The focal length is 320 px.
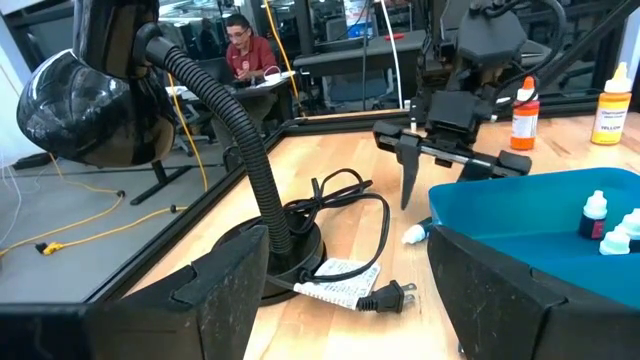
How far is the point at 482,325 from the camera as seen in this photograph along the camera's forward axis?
78 mm

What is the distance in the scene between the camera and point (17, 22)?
317.8cm

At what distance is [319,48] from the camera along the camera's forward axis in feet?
3.755

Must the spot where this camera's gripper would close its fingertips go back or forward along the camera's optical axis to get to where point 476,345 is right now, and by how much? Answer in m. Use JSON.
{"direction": "back", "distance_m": 0.029}

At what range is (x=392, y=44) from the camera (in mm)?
1027

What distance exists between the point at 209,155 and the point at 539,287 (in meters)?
3.748

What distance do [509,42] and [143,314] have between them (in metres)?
0.390

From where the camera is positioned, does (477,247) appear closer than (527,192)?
Yes

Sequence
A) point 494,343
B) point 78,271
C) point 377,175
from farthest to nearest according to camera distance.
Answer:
point 78,271 → point 377,175 → point 494,343

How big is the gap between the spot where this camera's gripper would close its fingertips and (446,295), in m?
0.033

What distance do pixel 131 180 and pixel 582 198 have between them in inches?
151.64

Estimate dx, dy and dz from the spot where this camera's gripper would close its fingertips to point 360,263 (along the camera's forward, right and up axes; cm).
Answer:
(23.4, 3.0, -6.6)

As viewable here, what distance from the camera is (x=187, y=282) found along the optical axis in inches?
2.55

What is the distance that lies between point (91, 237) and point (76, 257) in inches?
9.62

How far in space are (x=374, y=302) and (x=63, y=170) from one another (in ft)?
16.755

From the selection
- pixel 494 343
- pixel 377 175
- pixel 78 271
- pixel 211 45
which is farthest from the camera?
pixel 211 45

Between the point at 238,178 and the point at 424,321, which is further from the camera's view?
the point at 238,178

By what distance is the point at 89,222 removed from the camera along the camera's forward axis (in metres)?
2.658

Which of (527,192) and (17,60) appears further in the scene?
(17,60)

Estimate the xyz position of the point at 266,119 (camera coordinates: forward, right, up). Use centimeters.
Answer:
(246.8, -43.1, 48.6)

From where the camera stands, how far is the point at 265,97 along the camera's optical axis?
2.251 metres

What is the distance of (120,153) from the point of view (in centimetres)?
29.9

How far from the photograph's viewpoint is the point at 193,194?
9.331 feet

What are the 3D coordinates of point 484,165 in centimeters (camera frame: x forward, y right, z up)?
(35.8, 17.9, 2.0)

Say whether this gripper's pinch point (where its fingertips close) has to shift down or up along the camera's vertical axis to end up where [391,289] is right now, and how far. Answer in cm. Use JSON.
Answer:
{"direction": "down", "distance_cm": 7.1}

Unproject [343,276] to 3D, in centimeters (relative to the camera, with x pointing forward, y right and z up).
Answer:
(30.1, 1.9, -8.7)

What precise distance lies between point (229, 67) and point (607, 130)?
8.300 ft
